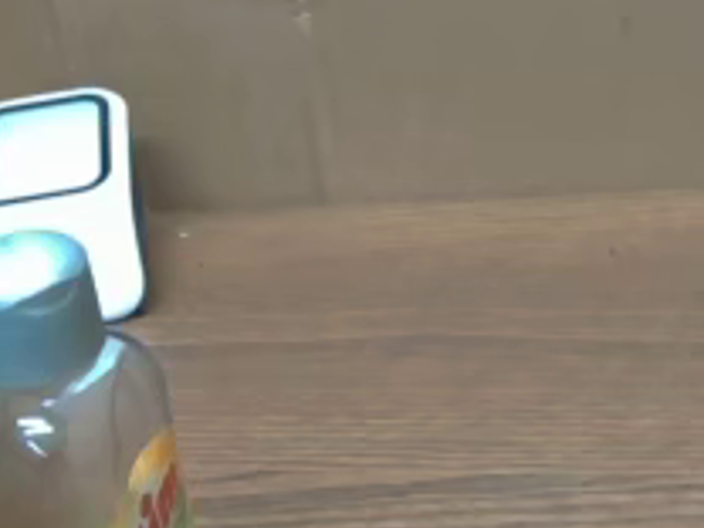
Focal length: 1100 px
Prompt: the depth at point <275, 25> in centimeters? Just the number.
Response: 61.9

Prompt: Guess how far point <228, 184> is from the lens. Use centimeters. Just the number.
Response: 67.3

Prompt: What's the camera's distance to point <624, 323> in centimeters? Just the number.
Response: 49.4

Prompt: what is distance of point <526, 363> to the camera
Use centimeters. Just the number.
Response: 47.5

Prompt: how far point <624, 221> from point <434, 18>
Use centimeters. Just the number.
Response: 15.0

Prompt: How long would a straight line from point <526, 363> to point <624, 323> be in centimeters? Just the number.
Response: 5.3

